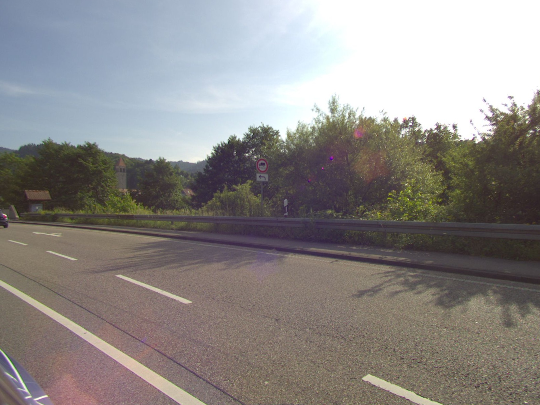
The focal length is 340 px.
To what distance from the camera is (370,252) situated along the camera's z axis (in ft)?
28.0

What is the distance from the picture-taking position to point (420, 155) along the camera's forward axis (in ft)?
51.2

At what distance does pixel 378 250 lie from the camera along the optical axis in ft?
28.8

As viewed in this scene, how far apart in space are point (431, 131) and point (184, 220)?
26.1m

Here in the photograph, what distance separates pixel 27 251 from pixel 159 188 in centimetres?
3418

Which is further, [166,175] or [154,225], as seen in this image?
[166,175]

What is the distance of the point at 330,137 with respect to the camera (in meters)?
14.0

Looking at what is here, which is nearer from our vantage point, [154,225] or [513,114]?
[513,114]

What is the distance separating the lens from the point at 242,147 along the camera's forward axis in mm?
41144

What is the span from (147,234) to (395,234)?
11264 millimetres

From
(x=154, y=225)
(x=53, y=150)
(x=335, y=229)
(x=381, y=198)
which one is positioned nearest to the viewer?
(x=335, y=229)

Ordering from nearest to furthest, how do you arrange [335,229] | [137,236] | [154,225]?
[335,229] < [137,236] < [154,225]

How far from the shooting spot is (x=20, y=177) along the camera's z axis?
48.9 m

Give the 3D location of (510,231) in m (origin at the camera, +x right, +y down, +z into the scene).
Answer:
(5.19, 0.61, 7.11)

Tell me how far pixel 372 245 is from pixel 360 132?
23.0 ft

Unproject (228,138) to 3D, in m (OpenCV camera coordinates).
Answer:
(-5.24, -8.01, 43.47)

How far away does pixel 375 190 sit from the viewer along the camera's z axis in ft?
45.9

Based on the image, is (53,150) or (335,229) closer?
(335,229)

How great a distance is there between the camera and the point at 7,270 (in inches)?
327

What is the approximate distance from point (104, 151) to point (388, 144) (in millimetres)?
46530

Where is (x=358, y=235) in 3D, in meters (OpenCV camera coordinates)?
(2.66, 0.94, 10.01)

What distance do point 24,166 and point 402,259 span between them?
63.9 metres

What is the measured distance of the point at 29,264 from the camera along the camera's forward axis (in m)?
9.11
